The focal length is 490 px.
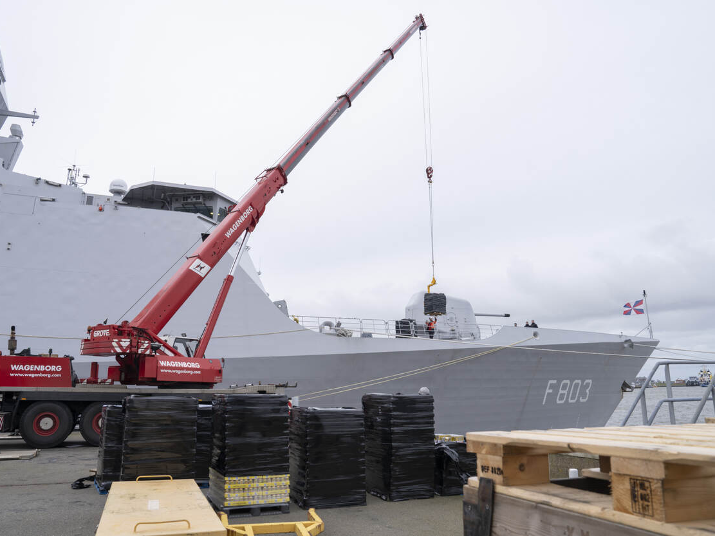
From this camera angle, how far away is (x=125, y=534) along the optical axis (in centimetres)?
261

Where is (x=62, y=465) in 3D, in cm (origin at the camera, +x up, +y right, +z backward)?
(-320, -477, -782)

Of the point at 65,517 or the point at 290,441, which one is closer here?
the point at 65,517

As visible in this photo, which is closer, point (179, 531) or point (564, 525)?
point (564, 525)

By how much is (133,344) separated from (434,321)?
8974mm

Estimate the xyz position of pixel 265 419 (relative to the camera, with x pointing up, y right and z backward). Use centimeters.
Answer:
(-157, -95, -501)

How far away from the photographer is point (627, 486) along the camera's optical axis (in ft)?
5.56

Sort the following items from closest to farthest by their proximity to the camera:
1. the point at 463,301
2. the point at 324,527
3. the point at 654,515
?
1. the point at 654,515
2. the point at 324,527
3. the point at 463,301

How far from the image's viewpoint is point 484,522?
2.16 m

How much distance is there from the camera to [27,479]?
21.5 ft

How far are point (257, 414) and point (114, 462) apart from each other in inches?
83.1

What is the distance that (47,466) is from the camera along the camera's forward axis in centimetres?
767

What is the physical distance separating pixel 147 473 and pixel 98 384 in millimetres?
7353

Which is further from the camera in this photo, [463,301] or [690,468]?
[463,301]

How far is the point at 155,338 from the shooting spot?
9.97 m

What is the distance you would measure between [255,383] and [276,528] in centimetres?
962

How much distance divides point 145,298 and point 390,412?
10788mm

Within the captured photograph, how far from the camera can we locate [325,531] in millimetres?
4305

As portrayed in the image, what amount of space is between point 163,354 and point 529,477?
9.58 meters

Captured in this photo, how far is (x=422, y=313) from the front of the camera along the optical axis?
682 inches

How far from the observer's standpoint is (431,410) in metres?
5.72

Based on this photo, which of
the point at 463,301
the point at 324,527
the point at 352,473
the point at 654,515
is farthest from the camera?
the point at 463,301

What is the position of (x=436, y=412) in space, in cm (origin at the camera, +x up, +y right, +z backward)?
(-407, 223, -1375)
